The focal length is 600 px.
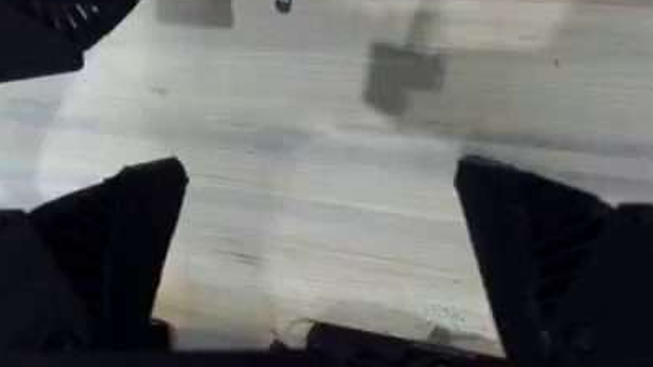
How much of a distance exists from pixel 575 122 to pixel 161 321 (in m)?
0.36

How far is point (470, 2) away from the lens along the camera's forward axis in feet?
1.15

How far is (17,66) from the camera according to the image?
26.5 cm

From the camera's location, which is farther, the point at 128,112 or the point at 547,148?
the point at 128,112

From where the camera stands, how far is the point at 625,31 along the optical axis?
0.33 meters

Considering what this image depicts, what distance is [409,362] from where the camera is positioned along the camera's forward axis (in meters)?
0.44

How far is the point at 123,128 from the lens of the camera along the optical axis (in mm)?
453

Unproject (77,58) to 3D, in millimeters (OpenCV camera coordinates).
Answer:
(-121, -61, 284)

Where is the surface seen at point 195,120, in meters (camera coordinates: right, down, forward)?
(-0.096, -0.046, 0.433)

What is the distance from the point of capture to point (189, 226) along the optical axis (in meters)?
0.47

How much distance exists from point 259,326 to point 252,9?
0.25 meters

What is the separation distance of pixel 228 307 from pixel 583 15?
13.09 inches

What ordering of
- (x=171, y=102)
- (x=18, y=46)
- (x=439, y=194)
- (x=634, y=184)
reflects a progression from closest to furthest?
(x=18, y=46)
(x=634, y=184)
(x=439, y=194)
(x=171, y=102)

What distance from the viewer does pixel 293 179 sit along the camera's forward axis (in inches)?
16.85

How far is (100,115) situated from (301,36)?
17.7 cm

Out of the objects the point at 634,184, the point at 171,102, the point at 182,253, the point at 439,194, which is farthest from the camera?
the point at 182,253

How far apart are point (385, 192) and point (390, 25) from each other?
11.3 cm

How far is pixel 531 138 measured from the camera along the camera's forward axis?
371 millimetres

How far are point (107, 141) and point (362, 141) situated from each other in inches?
8.03

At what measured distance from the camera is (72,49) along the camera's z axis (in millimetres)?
281

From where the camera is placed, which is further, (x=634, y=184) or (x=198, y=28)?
(x=198, y=28)

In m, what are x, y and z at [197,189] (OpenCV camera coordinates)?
(-0.098, 0.004, 0.454)

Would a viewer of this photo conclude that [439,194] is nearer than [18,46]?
No
